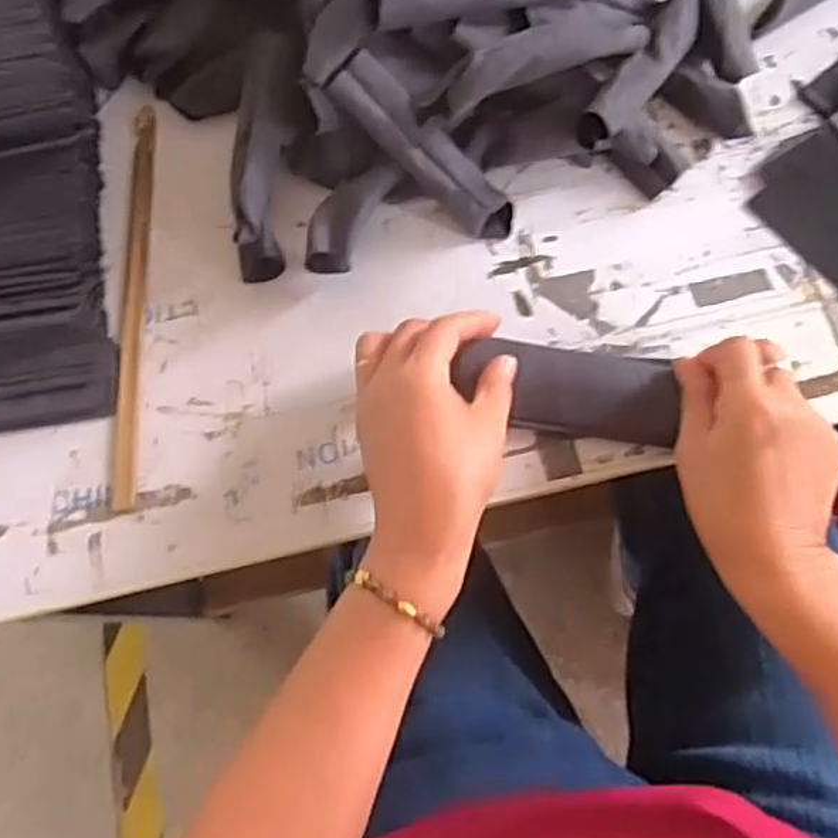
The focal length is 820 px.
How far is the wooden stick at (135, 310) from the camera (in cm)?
52.0
